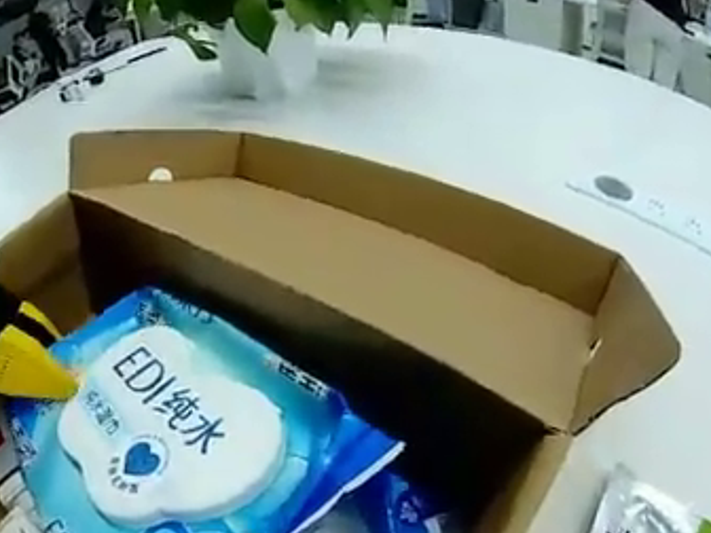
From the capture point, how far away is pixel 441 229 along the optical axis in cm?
27.6

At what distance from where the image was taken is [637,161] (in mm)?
414

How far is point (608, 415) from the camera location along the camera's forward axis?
7.85 inches

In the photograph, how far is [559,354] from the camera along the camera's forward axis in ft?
0.514

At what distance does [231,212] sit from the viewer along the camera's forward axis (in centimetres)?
24.0

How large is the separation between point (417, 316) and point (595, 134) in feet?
1.468

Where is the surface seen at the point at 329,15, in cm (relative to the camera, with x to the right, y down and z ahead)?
(-1.9, -32.4, 50.9)

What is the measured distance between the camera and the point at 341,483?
11.5cm

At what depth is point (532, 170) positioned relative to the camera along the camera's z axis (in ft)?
1.277

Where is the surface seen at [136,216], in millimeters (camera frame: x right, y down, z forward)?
(-106, -28, 201)

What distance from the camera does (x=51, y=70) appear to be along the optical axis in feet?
13.947

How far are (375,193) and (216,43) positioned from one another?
0.407 m

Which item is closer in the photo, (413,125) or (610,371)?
(610,371)

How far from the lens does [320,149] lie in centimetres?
31.6

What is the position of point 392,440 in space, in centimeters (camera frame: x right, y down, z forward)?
(1.2, 5.1, 12.4)

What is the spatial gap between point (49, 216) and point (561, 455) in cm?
28.7

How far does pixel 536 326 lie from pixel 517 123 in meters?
0.368

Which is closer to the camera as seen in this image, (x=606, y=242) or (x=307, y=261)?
(x=307, y=261)

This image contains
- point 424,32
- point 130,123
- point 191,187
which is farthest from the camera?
point 424,32

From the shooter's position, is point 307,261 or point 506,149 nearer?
point 307,261

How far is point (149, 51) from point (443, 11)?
3.563 metres

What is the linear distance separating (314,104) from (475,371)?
0.492 metres

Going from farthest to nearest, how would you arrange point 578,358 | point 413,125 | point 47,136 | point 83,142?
point 47,136 > point 413,125 > point 83,142 > point 578,358
